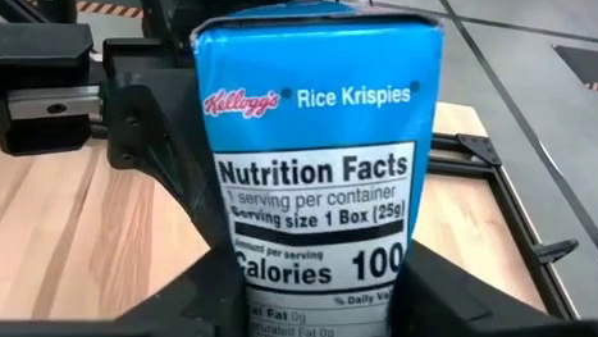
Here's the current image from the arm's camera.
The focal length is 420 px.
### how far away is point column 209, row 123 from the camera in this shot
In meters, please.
0.071 m

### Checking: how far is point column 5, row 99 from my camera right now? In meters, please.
0.130 m

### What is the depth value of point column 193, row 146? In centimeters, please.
12.5 cm

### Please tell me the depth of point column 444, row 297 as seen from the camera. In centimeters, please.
6.7 cm

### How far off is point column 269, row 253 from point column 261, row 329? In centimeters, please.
1.8 cm

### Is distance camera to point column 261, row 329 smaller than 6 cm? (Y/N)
N

